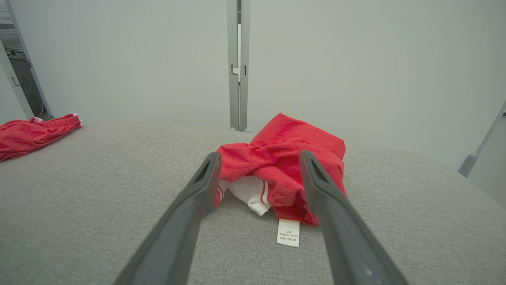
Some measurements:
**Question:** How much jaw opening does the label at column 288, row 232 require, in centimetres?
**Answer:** 2.6 cm

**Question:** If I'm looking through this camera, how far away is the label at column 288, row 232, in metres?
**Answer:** 0.239 m

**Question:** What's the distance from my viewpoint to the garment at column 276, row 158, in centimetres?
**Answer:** 25.1 cm

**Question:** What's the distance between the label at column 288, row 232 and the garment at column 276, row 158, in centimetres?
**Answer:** 9.2 cm

